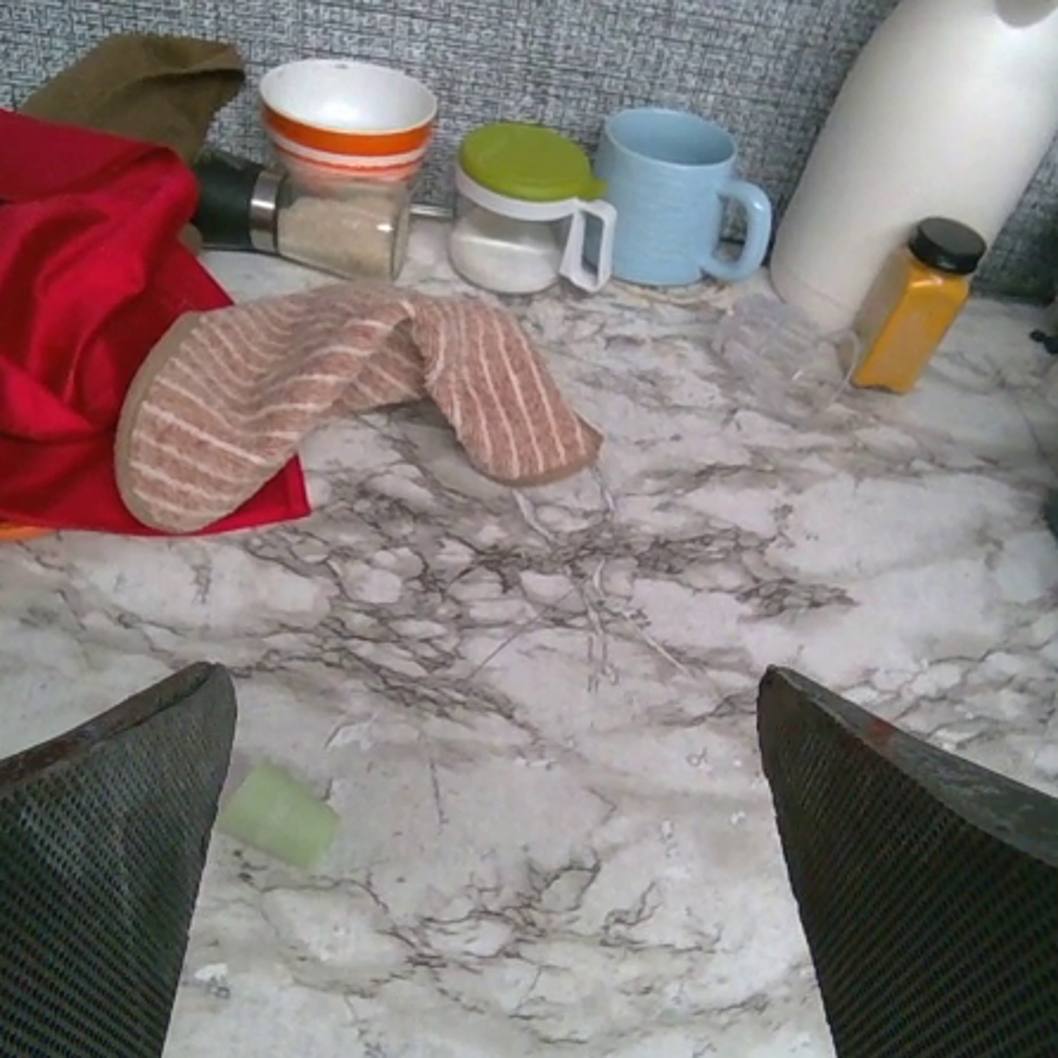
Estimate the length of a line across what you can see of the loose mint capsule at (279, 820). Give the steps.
Real span ~ 2.8 cm
Opposite edges: (263, 853), (298, 783)
Span in pixels = sqrt((298 - 263)**2 + (853 - 783)**2) = 78 px
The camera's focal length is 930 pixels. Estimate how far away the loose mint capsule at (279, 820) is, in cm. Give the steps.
Distance from the camera = focal length * real span / span in pixels = 930 * 2.8 / 78 = 33.4 cm
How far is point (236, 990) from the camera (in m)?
0.331
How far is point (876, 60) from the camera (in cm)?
55.3
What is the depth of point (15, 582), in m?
0.422
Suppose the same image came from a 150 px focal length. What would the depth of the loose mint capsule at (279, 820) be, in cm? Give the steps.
Distance from the camera = focal length * real span / span in pixels = 150 * 2.8 / 78 = 5.4 cm
